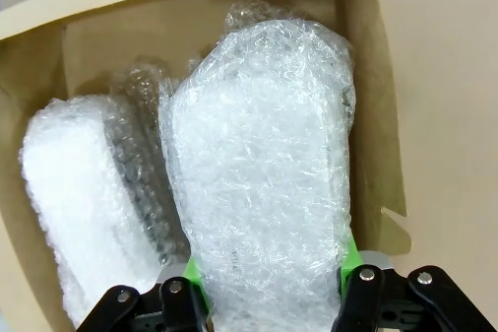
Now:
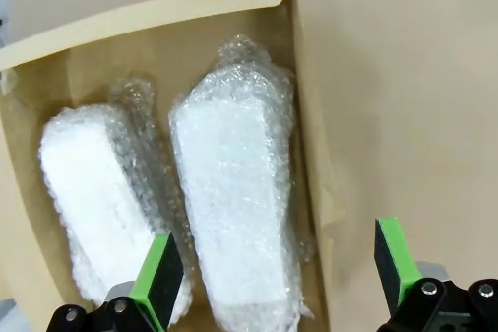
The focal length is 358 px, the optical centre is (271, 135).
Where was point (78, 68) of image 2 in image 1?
[73, 49]
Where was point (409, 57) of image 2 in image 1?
[471, 53]
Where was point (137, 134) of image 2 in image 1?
[144, 133]
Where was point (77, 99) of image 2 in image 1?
[72, 88]
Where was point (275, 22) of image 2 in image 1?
[318, 1]
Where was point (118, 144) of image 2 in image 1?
[119, 147]
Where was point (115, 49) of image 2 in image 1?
[120, 29]
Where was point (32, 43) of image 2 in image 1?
[12, 15]
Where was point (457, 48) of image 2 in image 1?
out of view
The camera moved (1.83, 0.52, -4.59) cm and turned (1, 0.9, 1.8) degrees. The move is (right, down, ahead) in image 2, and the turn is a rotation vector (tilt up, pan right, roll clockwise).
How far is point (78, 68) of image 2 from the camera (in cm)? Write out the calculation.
Match in image 1: (73, 49)
Lens distortion: too large to triangulate
Depth ≈ 25.0 cm
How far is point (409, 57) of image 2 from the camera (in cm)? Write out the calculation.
Match in image 1: (471, 53)
Lens distortion: too large to triangulate
Depth ≈ 24.2 cm
